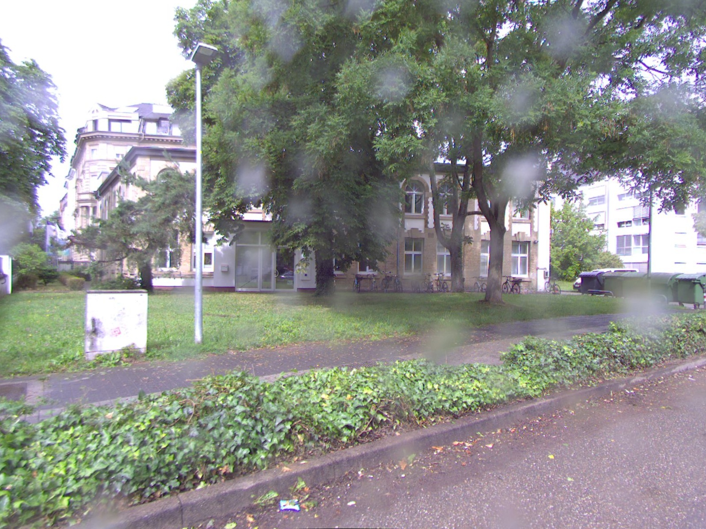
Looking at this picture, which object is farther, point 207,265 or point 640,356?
point 207,265

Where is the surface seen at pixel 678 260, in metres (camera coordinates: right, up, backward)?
(34.71, 0.43, -46.61)

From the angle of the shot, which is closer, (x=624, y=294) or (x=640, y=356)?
(x=640, y=356)

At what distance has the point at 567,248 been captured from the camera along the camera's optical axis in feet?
134

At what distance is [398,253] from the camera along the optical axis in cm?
2703

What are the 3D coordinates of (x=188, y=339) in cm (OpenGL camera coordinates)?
(-276, -121, -723)

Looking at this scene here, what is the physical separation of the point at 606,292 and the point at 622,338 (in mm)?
18810

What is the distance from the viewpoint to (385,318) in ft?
34.8

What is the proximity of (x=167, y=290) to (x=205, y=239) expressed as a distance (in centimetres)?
299

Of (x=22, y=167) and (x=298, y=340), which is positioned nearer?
(x=298, y=340)

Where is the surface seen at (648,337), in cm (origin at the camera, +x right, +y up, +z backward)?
(443, -106, -655)

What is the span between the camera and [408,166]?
7.01 m

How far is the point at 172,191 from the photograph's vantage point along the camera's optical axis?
17.6 meters

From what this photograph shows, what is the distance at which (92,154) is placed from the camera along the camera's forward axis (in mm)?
50278

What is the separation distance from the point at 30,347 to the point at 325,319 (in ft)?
18.5

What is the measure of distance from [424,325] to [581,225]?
38.6 meters

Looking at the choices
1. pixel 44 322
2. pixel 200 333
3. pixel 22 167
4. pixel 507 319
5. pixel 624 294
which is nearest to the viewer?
pixel 200 333

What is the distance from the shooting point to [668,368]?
6368mm

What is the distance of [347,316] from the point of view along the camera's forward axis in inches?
435

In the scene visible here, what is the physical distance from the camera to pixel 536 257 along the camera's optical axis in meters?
28.2

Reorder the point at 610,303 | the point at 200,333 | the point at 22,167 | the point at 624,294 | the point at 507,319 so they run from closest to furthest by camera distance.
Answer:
1. the point at 200,333
2. the point at 507,319
3. the point at 610,303
4. the point at 624,294
5. the point at 22,167

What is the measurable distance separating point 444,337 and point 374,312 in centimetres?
346

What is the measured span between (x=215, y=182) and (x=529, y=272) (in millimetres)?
20407
